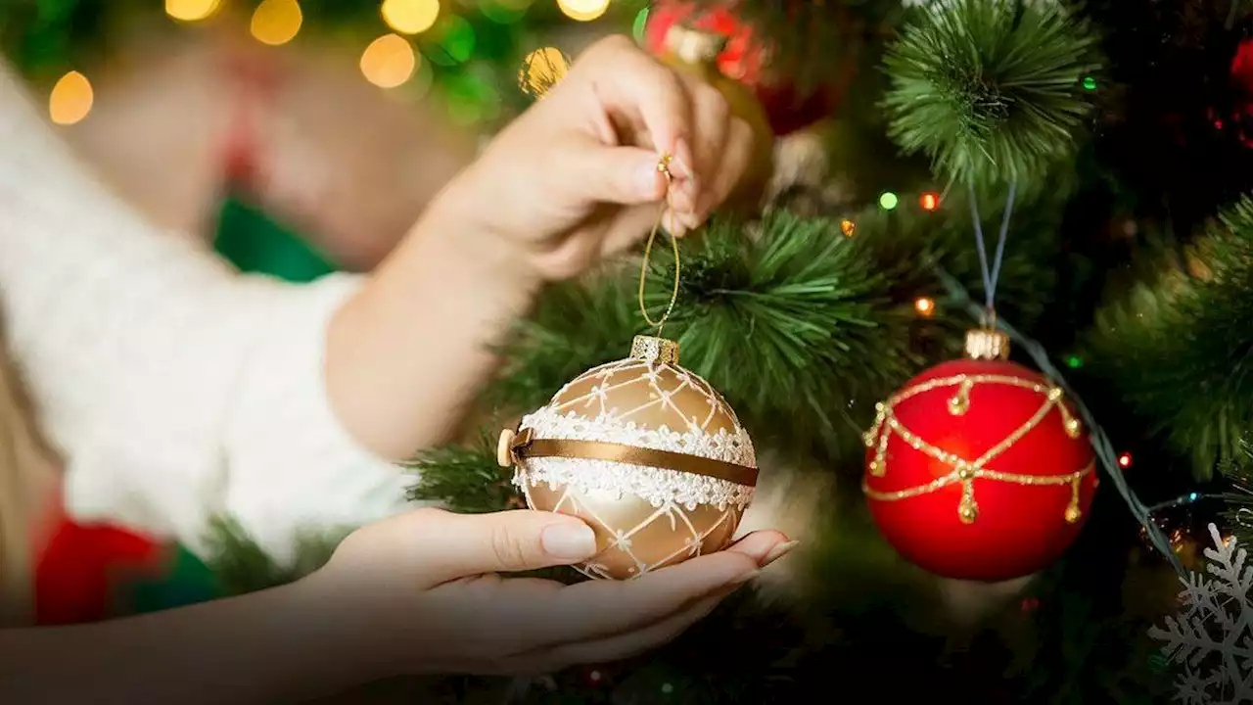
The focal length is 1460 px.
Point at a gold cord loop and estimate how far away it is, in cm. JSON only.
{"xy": [649, 251], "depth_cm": 54.5}
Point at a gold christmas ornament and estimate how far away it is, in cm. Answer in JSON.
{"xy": [638, 462], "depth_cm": 47.4}
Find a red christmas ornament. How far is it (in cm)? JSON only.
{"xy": [980, 467], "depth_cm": 51.6}
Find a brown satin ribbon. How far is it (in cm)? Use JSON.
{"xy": [630, 456], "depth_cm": 47.4}
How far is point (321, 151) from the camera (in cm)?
60.3
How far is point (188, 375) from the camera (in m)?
0.59
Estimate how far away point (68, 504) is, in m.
0.58
